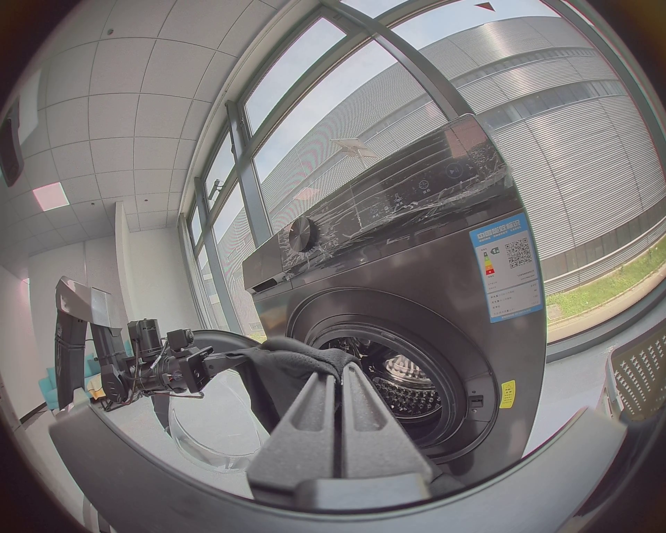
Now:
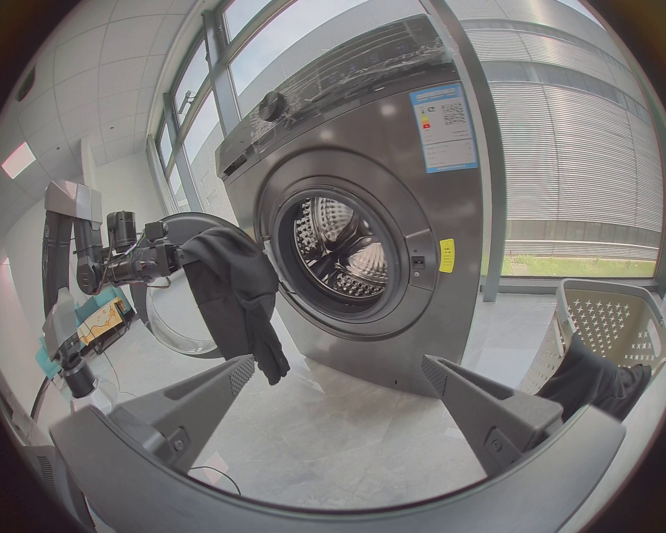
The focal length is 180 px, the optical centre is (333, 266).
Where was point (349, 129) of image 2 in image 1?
[398, 273]
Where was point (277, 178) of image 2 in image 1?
[312, 309]
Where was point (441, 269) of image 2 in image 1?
[501, 406]
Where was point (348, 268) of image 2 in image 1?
[385, 372]
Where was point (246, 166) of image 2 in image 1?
[276, 290]
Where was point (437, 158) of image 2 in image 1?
[501, 306]
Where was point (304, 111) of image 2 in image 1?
[343, 248]
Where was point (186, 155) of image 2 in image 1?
[214, 237]
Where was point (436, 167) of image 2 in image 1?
[500, 315]
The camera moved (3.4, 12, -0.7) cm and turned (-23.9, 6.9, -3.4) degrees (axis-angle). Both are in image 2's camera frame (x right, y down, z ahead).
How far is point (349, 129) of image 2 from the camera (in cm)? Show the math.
Match in image 1: (398, 273)
Lens distortion: too large to triangulate
Depth ≈ 22.3 cm
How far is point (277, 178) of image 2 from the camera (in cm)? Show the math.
Match in image 1: (312, 309)
Lens distortion: too large to triangulate
Depth ≈ 34.6 cm
